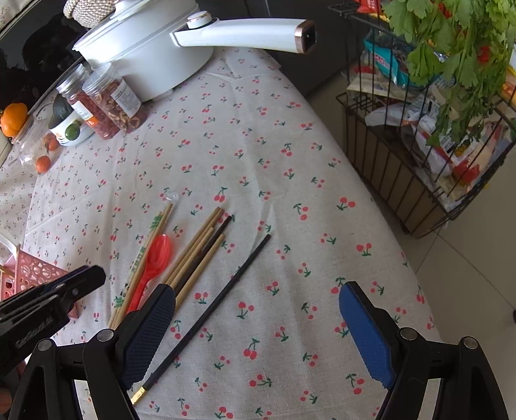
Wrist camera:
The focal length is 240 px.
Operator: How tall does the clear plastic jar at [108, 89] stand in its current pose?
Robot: 12.6cm
